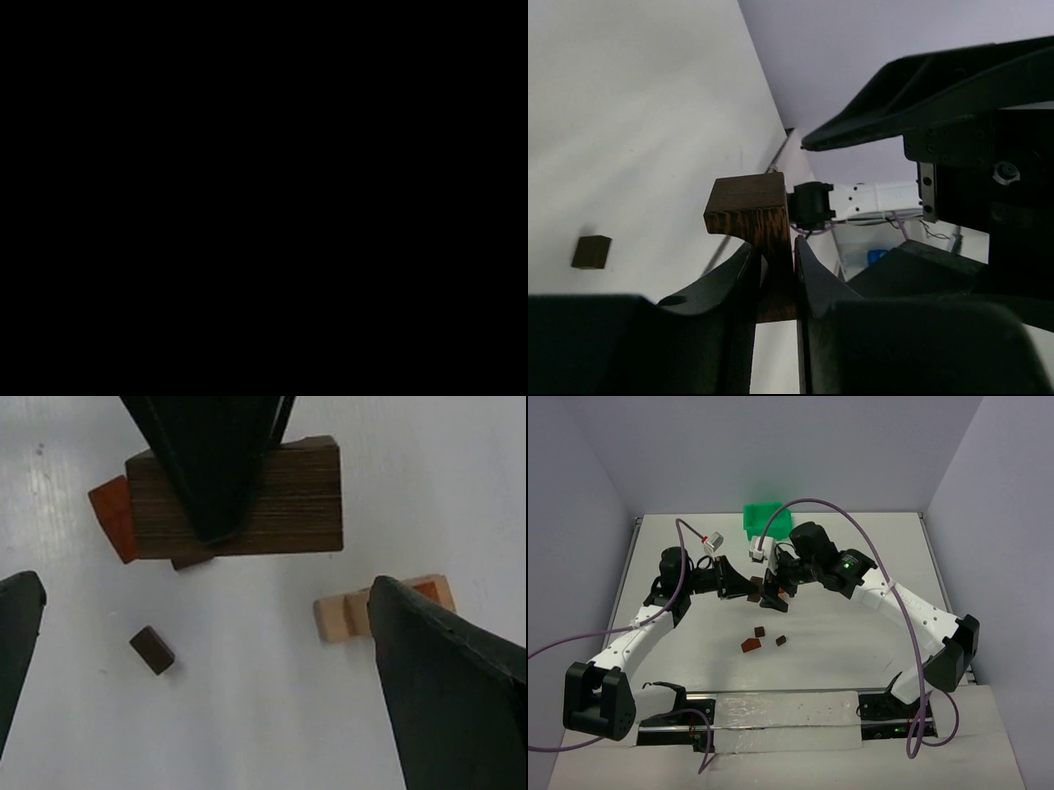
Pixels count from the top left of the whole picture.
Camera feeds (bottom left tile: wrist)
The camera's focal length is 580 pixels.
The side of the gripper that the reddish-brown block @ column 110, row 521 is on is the left.
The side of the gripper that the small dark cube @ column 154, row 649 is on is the left.
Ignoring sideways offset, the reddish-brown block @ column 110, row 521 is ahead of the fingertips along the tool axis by 16.1 centimetres.
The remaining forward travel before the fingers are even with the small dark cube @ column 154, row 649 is 9.0 centimetres.
